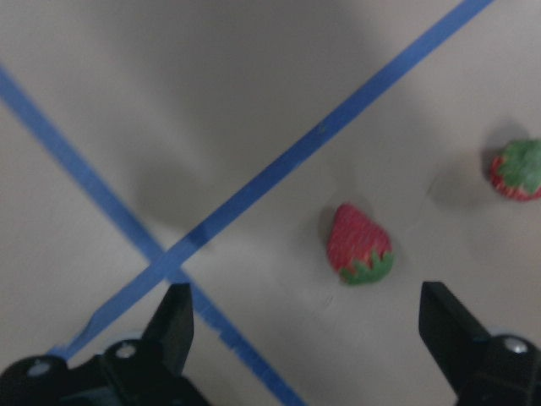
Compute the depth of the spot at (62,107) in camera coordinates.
0.173 meters
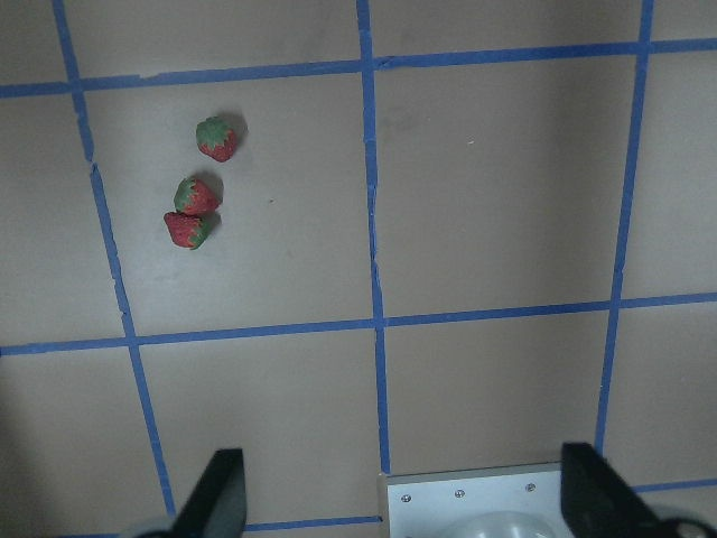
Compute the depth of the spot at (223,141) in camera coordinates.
0.426 meters
